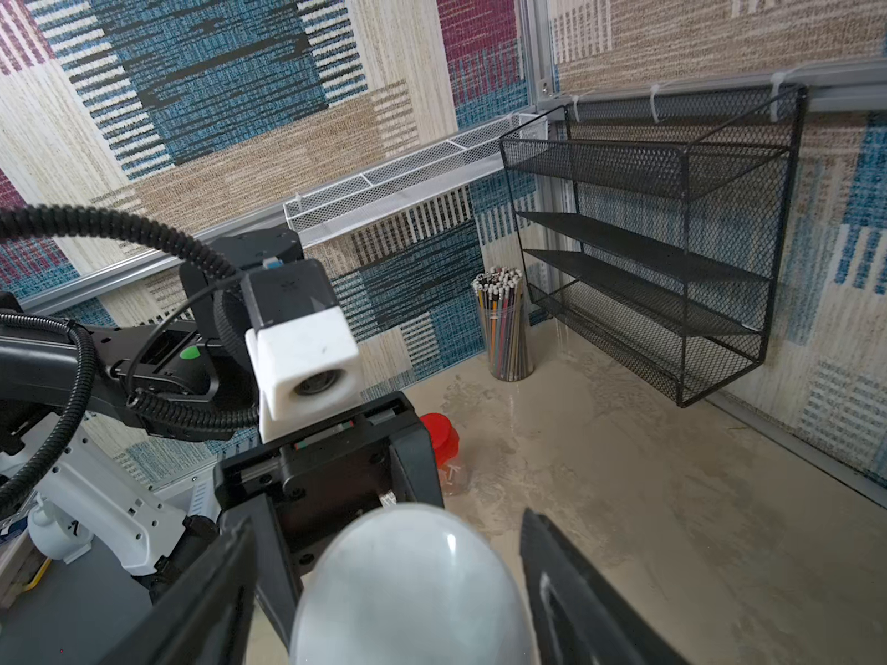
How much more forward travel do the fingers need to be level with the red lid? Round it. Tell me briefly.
Something like 0.34 meters.

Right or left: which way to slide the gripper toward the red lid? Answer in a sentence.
It's right for the red lid.

